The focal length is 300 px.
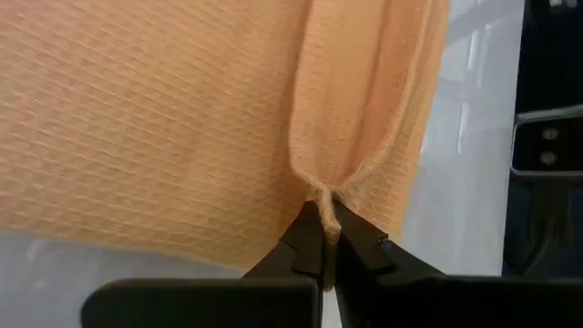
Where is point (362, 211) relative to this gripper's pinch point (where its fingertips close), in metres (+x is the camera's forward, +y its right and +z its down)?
(0.011, 0.018, -0.001)

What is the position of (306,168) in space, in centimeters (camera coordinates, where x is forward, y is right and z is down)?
(11.6, 0.5, 0.1)

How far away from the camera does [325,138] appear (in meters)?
0.122

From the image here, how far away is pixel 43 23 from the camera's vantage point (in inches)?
3.30

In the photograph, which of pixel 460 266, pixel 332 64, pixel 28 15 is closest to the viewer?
pixel 28 15

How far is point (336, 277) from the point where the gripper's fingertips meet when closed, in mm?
28

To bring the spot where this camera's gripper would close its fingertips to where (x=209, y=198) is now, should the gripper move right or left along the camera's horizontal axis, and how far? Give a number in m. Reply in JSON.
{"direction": "left", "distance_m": 0.039}

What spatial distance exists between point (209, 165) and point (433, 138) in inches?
5.09

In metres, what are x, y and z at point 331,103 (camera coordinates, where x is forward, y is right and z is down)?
(0.126, 0.016, -0.027)

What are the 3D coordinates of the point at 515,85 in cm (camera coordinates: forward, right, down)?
(22.8, 17.3, -6.4)

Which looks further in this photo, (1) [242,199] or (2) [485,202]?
(2) [485,202]

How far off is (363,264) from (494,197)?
184 millimetres

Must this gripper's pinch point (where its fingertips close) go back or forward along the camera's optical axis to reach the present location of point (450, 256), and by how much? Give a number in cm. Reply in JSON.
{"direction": "forward", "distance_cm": 6.2}

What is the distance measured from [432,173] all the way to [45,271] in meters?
0.173

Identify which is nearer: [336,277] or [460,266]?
[336,277]

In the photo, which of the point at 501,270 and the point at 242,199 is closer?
the point at 242,199

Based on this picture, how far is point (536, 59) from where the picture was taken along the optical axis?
236mm

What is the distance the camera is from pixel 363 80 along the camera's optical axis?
13.6 cm

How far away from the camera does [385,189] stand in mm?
128

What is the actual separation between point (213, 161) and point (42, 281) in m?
0.057

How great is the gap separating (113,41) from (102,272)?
7.1 cm

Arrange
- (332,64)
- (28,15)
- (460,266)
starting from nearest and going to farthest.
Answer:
(28,15), (332,64), (460,266)

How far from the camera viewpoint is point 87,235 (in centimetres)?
8.4

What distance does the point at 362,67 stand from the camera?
13.6 centimetres

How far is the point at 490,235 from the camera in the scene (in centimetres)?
19.4

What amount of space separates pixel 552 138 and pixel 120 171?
0.254 meters

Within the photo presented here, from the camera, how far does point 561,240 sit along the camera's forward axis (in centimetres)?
19.1
